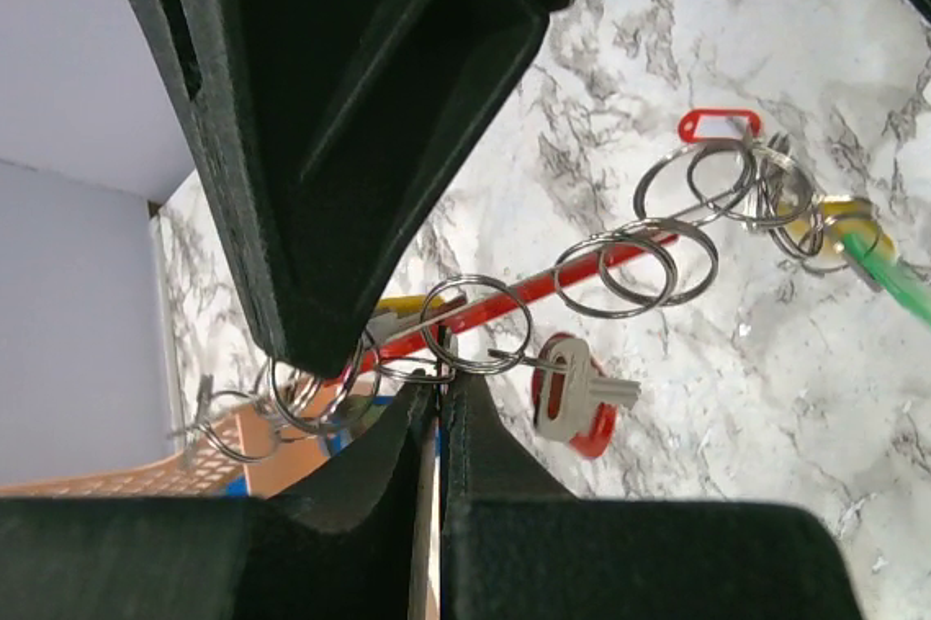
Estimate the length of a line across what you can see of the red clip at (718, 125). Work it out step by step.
Physical size: about 4.7 cm
Edges: (679, 125), (761, 125)
Apparent size = 761 - 679 = 82 px
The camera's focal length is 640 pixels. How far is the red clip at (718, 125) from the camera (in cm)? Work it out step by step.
Distance from the camera = focal length * physical size / apparent size = 640 * 4.7 / 82 = 36.7 cm
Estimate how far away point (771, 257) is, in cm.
34.5
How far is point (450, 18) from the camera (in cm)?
12.0
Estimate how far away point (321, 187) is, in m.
0.11
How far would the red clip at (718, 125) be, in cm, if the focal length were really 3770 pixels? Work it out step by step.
Distance from the camera = focal length * physical size / apparent size = 3770 * 4.7 / 82 = 216.1 cm
